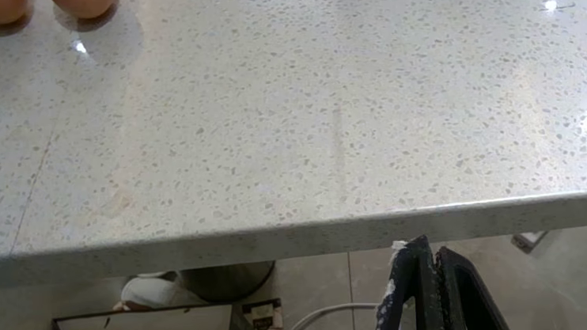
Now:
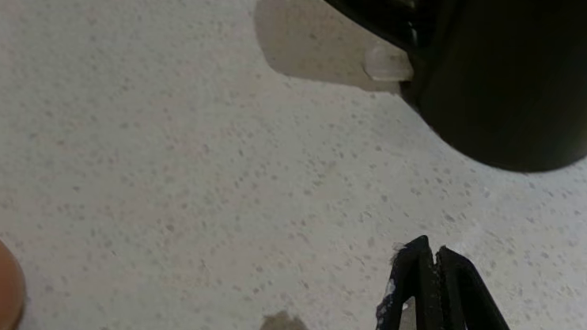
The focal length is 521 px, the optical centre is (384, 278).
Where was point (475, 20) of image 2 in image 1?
out of view
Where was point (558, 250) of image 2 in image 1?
out of view
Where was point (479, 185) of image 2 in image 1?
out of view
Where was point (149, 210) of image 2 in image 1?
out of view
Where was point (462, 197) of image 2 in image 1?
out of view
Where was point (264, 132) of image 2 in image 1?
out of view
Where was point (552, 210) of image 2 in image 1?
out of view
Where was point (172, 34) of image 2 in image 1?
out of view
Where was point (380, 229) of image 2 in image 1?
out of view
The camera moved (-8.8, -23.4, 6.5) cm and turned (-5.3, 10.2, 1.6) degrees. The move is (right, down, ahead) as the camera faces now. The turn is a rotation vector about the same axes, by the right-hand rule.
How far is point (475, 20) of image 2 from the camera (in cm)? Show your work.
Same point in image 1: out of view, so can't triangulate
Depth ≈ 23.1 cm
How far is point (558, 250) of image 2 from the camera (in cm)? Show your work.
Same point in image 1: out of view, so can't triangulate
Depth ≈ 29.1 cm
